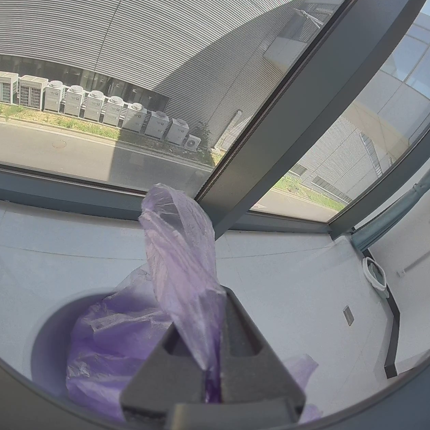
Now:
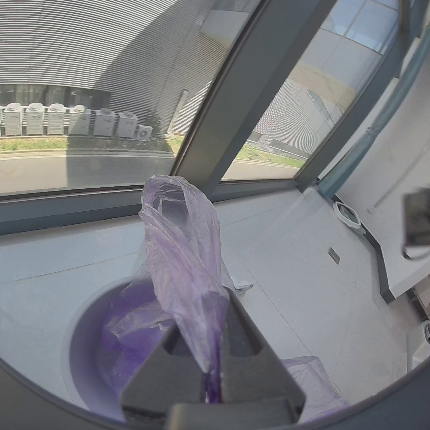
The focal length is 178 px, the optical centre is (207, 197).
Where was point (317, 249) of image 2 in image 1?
[332, 304]
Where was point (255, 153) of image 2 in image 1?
[295, 186]
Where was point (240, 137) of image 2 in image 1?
[279, 167]
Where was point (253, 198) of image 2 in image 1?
[283, 232]
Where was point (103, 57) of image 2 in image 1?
[168, 63]
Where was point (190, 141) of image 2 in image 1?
[229, 160]
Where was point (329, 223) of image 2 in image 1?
[354, 277]
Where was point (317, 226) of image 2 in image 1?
[341, 277]
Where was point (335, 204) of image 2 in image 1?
[366, 259]
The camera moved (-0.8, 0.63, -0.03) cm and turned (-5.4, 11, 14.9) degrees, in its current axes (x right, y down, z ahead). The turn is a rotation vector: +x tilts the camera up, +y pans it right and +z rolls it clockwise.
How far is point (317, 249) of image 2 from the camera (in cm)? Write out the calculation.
Match in image 1: (332, 304)
Lens distortion: too large to triangulate
Depth ≈ 101.6 cm
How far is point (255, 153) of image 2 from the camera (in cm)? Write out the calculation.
Match in image 1: (295, 186)
Lens distortion: too large to triangulate
Depth ≈ 93.1 cm
